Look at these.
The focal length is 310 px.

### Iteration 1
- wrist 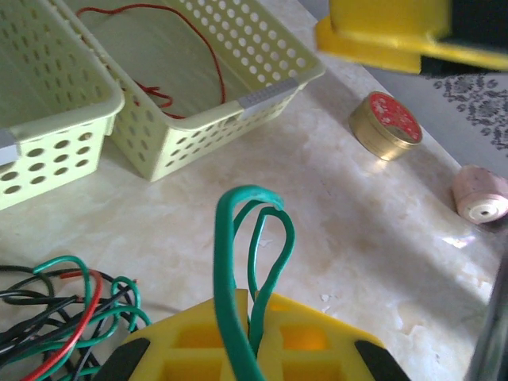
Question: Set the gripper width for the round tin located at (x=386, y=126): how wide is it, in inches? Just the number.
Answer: 3.6


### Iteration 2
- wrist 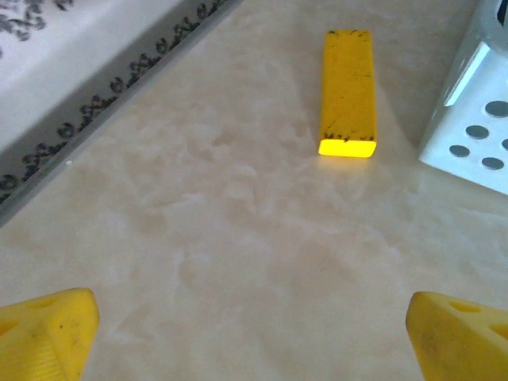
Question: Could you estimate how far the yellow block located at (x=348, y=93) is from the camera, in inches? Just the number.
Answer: 7.2

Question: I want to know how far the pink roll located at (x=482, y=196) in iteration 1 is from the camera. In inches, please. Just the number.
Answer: 16.2

